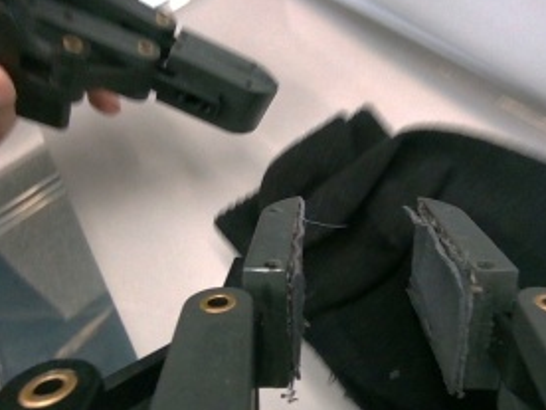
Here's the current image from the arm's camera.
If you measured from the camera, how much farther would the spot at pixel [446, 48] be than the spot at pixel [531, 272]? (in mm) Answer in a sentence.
Along the optical axis, the spot at pixel [446, 48] is offset behind the spot at pixel [531, 272] by 80 millimeters.
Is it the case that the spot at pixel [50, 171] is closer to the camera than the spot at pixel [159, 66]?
no
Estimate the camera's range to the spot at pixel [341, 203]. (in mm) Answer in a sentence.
From where the picture was taken, the spot at pixel [341, 203] is about 162 millimeters away.
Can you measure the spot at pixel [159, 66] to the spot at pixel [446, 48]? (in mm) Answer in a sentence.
A straight line from the spot at pixel [159, 66] to the spot at pixel [446, 48] would be 132 millimeters long.
